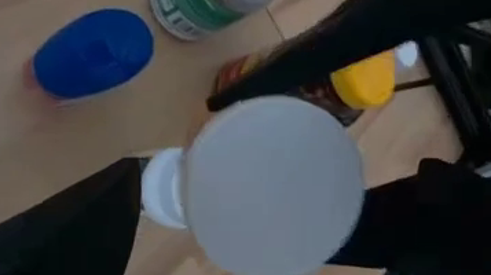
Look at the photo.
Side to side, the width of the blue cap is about 0.038 m.
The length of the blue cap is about 0.062 m.
